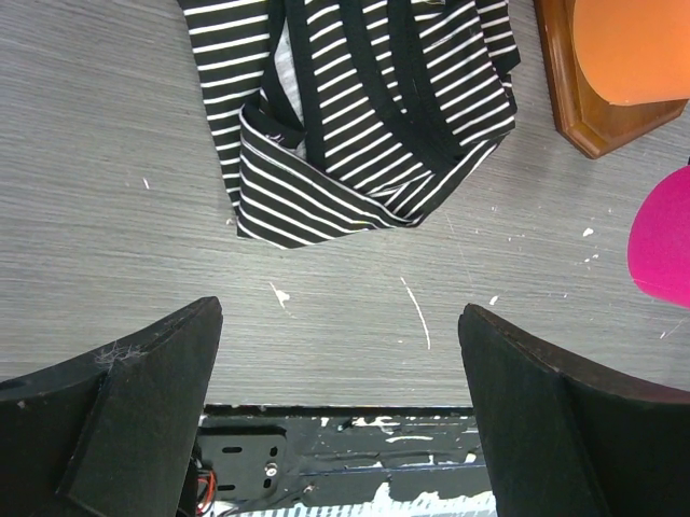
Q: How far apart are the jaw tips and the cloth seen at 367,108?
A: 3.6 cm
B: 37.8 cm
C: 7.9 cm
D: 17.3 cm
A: D: 17.3 cm
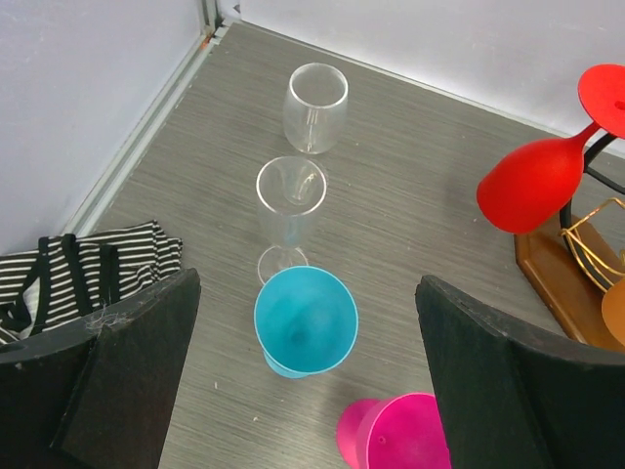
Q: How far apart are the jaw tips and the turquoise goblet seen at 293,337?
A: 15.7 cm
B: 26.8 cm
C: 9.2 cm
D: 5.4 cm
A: B: 26.8 cm
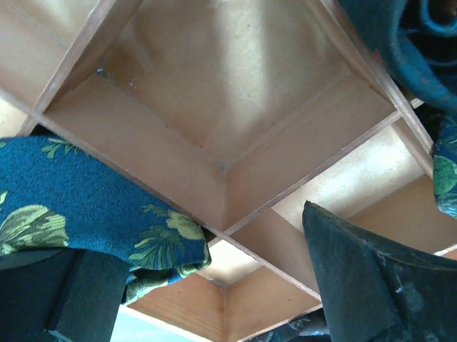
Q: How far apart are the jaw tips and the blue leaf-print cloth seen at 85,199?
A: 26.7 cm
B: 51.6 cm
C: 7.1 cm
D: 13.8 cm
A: C: 7.1 cm
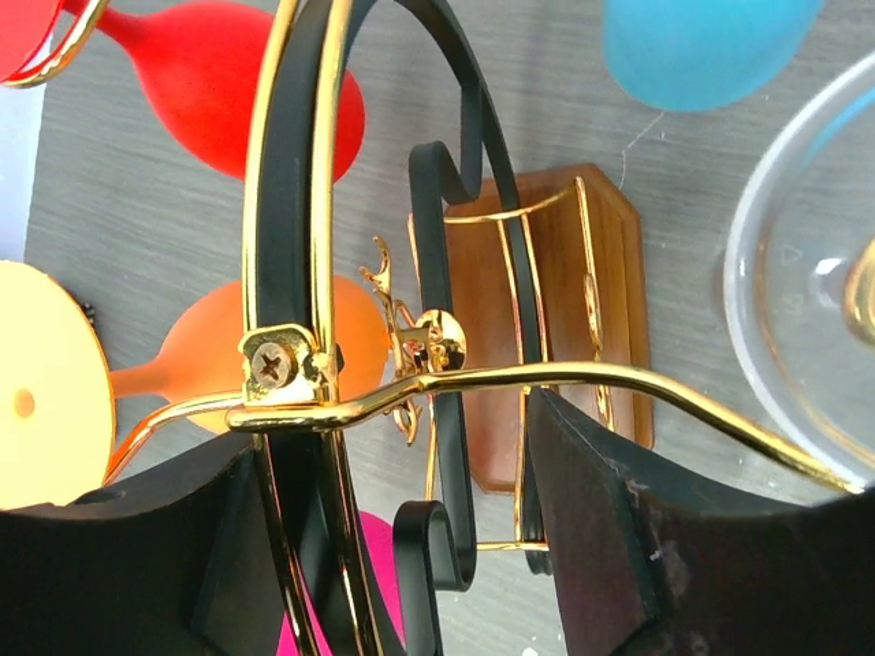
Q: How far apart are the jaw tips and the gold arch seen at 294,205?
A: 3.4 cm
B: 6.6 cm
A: B: 6.6 cm
